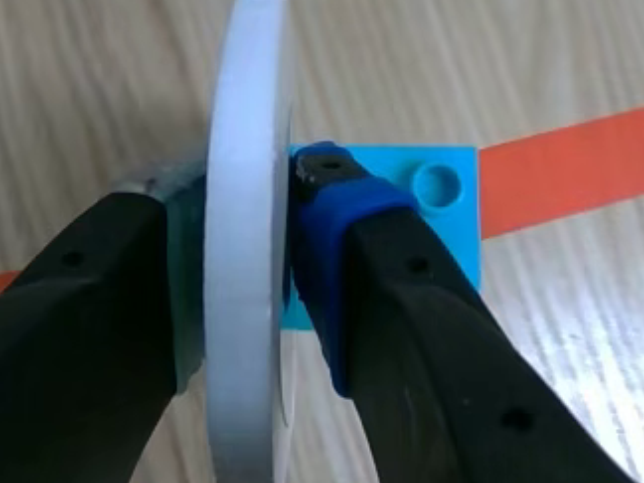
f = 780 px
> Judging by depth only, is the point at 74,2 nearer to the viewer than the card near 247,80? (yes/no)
No
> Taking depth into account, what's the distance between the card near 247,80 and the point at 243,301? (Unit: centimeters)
2.7cm
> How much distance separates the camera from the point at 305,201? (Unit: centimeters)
11.3cm
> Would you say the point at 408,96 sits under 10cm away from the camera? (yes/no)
No
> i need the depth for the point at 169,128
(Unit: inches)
6.9in
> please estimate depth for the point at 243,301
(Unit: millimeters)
89mm
